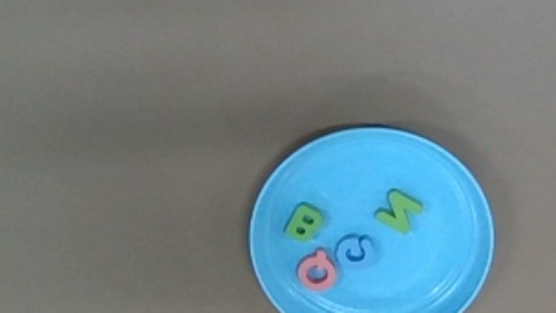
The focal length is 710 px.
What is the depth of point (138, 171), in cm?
58.2
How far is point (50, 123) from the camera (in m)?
0.571
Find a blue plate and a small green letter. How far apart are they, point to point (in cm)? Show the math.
Blue plate: pixel (372, 222), depth ≈ 59.1 cm
Small green letter: pixel (308, 218), depth ≈ 58.5 cm
Gap in the image plane ≈ 5.3 cm
Depth gap = 59.1 - 58.5 = 0.6 cm
Total distance = √(gap in the image plane² + depth gap²) = √(5.3² + 0.6²) = 5.3 cm
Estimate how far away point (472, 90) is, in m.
0.567
